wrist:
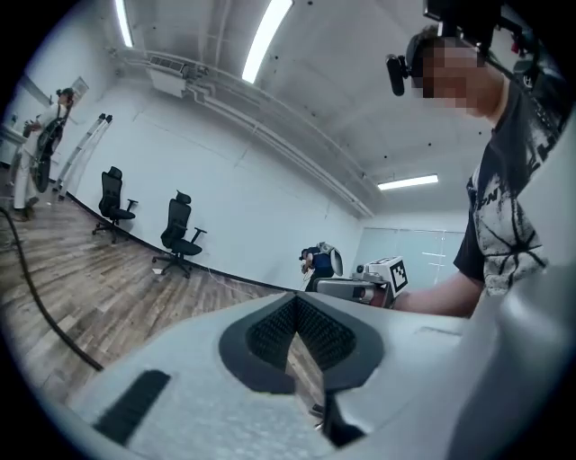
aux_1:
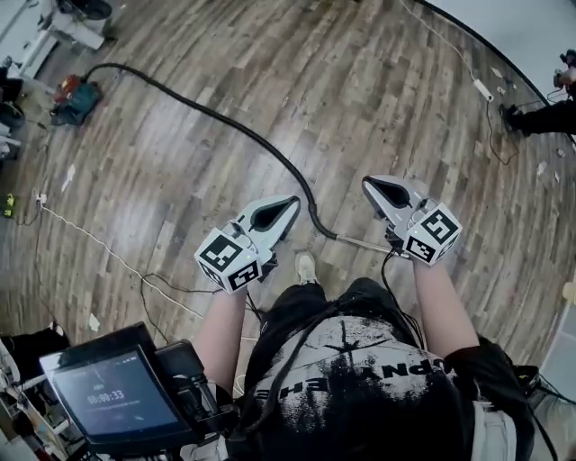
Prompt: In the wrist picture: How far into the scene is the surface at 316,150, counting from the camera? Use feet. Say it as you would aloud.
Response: Ten feet.

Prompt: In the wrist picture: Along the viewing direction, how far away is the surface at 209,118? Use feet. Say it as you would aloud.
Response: Seven feet.

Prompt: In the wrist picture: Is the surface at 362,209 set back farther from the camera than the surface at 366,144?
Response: Yep.

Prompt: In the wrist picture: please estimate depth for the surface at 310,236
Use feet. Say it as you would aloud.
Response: Eleven feet.

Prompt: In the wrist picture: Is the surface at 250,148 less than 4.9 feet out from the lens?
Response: Nope.

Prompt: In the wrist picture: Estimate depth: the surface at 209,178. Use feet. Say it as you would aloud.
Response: Seven feet.

